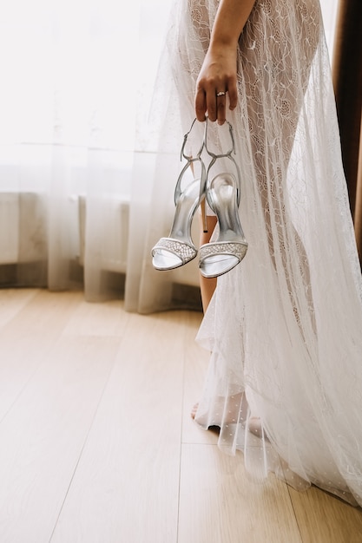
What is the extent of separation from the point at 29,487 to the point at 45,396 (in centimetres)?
37

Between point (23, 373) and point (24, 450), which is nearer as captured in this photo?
point (24, 450)

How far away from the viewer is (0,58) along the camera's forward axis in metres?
2.04

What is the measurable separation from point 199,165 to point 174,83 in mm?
171

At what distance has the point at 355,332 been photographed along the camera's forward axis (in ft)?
3.39

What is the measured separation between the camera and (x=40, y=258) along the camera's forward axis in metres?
2.21

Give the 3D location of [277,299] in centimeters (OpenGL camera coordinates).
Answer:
(18, -5, -102)

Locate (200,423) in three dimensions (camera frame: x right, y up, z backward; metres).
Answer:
(0.04, -0.34, -1.25)

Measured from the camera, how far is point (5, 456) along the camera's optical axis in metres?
1.08

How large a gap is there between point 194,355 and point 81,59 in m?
1.16

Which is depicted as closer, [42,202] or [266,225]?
[266,225]

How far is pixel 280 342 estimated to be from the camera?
1029mm

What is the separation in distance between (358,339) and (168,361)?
0.69 metres

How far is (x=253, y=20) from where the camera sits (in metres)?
0.98

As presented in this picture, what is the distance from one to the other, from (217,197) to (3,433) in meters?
0.67

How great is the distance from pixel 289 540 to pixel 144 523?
24cm

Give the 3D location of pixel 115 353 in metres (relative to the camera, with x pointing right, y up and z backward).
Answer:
(-0.19, -0.24, -1.64)

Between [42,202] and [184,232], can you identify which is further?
[42,202]

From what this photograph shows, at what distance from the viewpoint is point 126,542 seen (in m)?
0.87

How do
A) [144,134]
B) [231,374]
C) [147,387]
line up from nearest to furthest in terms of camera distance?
[231,374], [147,387], [144,134]

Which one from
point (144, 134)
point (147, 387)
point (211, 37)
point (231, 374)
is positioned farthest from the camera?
point (144, 134)

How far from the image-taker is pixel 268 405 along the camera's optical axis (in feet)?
3.51

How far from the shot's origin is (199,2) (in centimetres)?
105
